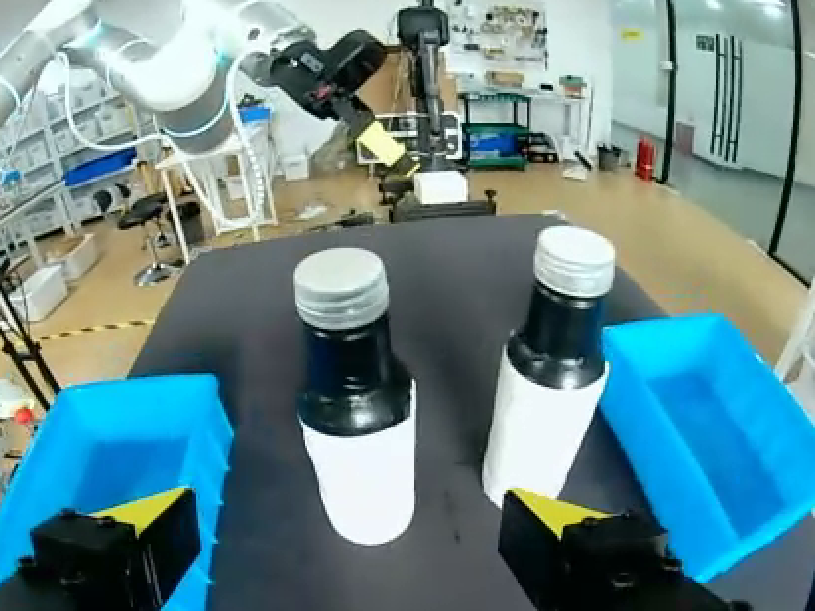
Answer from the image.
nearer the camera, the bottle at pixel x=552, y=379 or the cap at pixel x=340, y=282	the cap
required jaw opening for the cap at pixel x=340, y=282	3.7 centimeters
